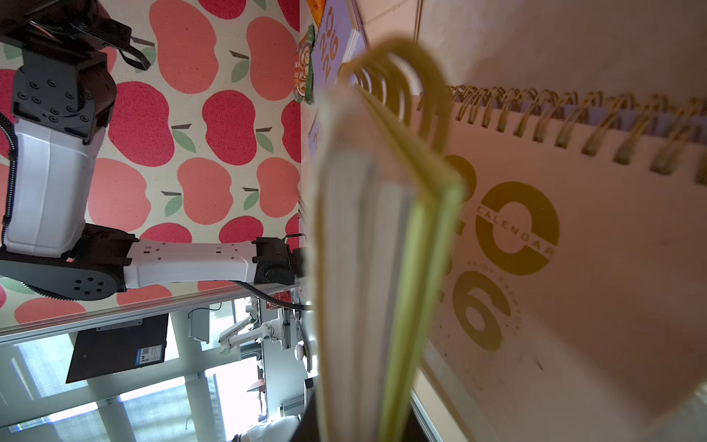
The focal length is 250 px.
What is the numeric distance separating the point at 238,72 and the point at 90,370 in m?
0.951

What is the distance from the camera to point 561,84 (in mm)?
118

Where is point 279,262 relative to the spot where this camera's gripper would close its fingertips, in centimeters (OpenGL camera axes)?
(-14.7, -3.7, -38.4)

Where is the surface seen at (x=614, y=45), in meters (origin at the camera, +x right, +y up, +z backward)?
(0.106, 0.064, -0.100)

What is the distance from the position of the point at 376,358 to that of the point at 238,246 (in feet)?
1.539

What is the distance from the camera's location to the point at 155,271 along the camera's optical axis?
38.5 cm

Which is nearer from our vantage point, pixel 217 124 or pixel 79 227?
pixel 79 227

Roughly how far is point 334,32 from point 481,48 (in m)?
0.266

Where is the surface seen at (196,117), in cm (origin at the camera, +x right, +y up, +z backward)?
(-42.5, 23.9, -66.0)

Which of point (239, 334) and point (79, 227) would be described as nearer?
point (79, 227)

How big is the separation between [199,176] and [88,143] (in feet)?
1.458

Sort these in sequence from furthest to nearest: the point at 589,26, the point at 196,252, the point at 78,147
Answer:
1. the point at 196,252
2. the point at 78,147
3. the point at 589,26

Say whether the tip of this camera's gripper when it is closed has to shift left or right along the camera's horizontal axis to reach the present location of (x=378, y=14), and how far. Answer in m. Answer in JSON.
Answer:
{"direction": "right", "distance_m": 0.024}

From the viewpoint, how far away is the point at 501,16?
0.471 ft

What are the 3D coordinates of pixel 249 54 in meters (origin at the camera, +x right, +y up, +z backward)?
(-0.284, 0.399, -0.663)

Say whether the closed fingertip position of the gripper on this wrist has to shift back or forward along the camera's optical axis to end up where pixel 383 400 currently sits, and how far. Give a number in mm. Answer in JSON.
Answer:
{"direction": "back", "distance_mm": 27}

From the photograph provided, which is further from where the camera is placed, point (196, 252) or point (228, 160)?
point (228, 160)

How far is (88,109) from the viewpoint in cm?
26.6

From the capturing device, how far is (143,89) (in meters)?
0.599

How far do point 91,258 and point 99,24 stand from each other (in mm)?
287

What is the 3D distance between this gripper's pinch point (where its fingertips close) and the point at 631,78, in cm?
14.6

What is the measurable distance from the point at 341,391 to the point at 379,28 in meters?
0.301

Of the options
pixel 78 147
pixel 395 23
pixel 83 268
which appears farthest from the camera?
pixel 83 268

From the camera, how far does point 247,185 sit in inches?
30.30

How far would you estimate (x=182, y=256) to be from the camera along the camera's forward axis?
409mm

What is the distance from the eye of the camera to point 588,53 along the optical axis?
108mm

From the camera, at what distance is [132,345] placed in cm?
82.4
